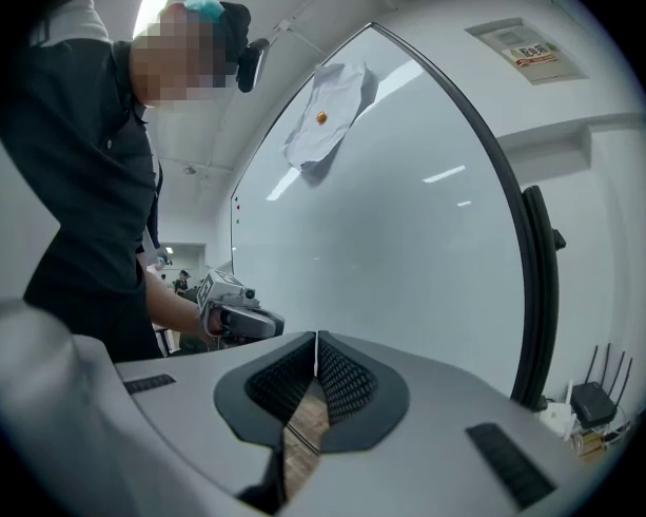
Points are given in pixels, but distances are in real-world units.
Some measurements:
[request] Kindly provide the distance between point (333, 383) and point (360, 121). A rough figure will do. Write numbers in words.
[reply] fifteen inches
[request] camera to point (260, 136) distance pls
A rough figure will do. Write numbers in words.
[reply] sixty-four inches
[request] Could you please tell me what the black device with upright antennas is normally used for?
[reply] Providing a wireless internet connection
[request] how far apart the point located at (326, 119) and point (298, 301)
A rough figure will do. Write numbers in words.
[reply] eighteen inches
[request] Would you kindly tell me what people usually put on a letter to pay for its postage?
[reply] A stamp
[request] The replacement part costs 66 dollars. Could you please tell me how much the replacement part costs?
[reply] The replacement part costs 66 dollars.
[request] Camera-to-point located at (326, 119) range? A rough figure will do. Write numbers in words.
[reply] twelve inches
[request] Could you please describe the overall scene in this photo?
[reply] A person in dark clothing and a cap, with their face blurred, stands beside a large whiteboard in a bright, white-walled room. A crumpled white sheet is held on the board by a small orange round object, and a black device with several antennas sits at the lower right. The dark, textured jaws of a gripper are in the foreground.
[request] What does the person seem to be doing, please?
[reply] Working with a hand-held device near a board
